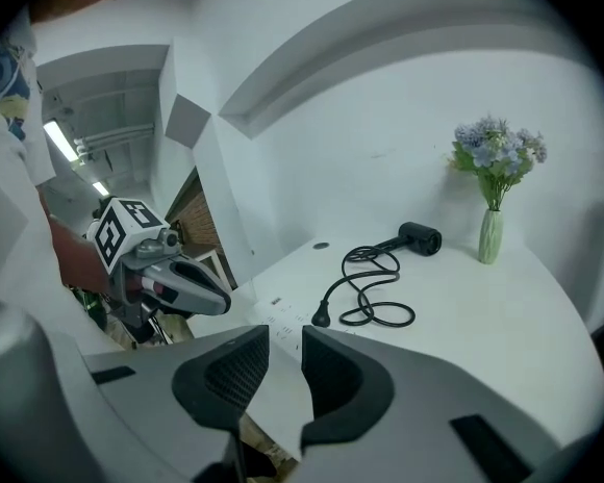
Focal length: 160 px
Give an estimate of the distance between point (304, 191) and the plug seen at (321, 318). I need it in cm. Round it. Approx. 60 centimeters
Looking at this photo, what's the depth of point (236, 117), in cm? Round it. Approx. 69 centimeters
How far away does the dryer sit from the point where this was shot, in cm? Round it. Approx. 38 centimeters
